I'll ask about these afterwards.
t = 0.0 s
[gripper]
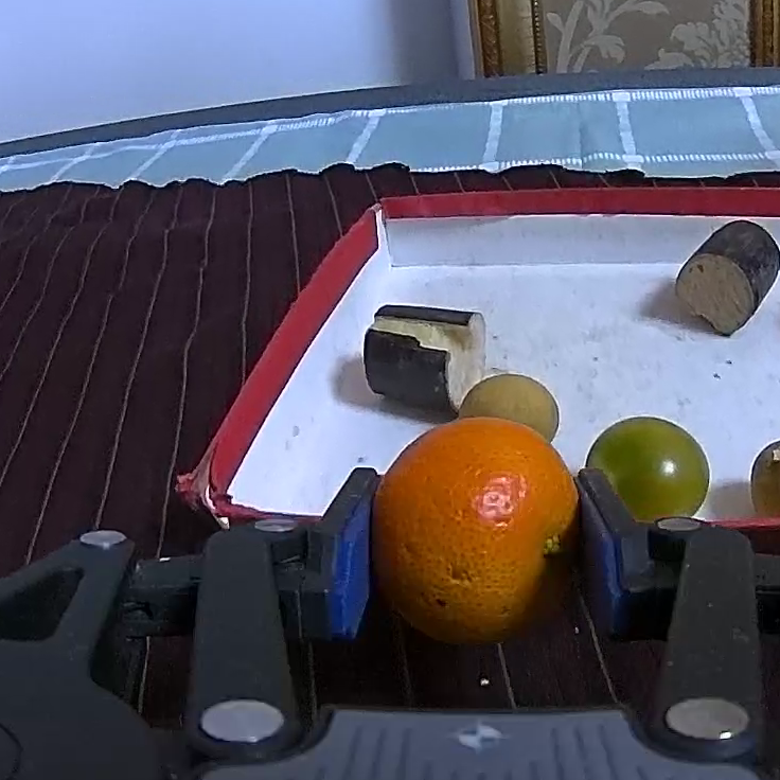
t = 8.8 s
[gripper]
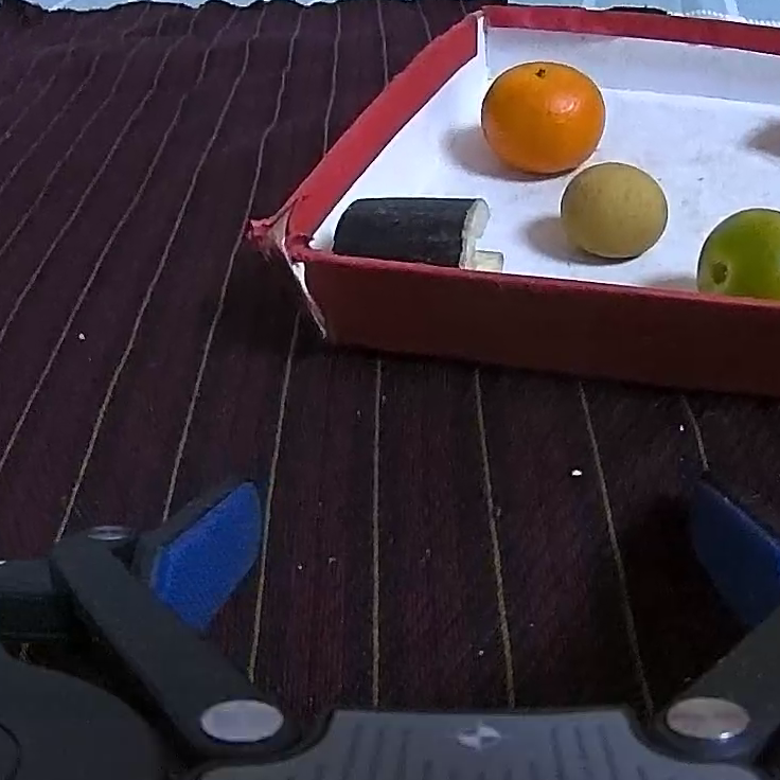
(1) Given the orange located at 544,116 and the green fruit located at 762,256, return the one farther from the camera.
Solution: orange
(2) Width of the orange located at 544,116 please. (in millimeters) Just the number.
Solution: 42
